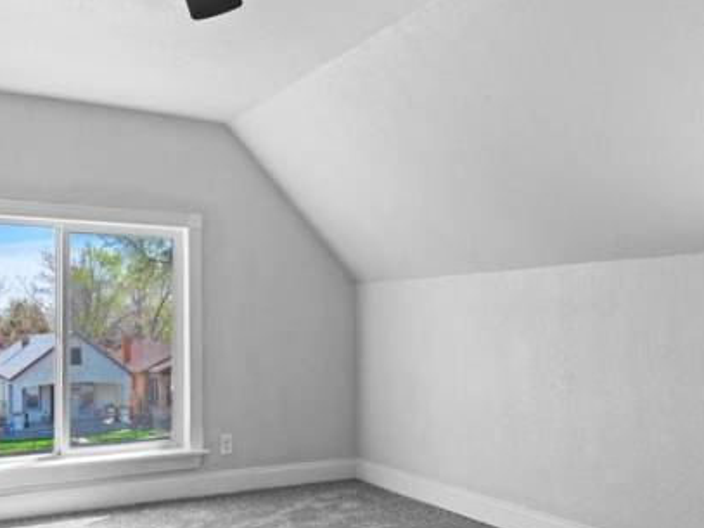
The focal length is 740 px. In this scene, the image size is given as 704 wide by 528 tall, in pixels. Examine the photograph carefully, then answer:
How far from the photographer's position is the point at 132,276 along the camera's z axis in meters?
4.60

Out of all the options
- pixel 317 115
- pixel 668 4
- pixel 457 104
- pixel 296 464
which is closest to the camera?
pixel 668 4

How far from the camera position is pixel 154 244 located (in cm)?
470

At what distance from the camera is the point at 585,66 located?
115 inches

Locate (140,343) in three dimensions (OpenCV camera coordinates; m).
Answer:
(-1.35, 0.51, 4.60)

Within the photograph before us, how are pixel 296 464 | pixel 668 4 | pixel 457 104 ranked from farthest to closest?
pixel 296 464
pixel 457 104
pixel 668 4

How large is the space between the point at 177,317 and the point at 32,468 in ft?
4.19

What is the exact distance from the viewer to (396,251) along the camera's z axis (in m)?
4.77

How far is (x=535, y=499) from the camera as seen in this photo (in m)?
3.98

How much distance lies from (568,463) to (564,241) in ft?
3.67

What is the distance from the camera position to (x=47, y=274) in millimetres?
4282

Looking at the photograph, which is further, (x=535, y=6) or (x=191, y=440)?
(x=191, y=440)

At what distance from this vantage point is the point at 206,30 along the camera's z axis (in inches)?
132

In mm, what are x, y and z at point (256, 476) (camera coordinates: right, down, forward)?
(-636, 1406, 4787)

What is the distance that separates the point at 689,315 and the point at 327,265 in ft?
8.33

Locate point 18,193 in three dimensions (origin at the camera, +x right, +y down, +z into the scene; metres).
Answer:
(-1.93, -0.41, 4.14)

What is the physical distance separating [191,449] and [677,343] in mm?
2819

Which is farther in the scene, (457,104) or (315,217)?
(315,217)

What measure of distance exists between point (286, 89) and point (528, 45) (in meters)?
1.57

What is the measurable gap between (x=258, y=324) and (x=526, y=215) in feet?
6.48

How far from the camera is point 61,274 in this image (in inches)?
170

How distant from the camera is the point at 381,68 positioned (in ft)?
11.7
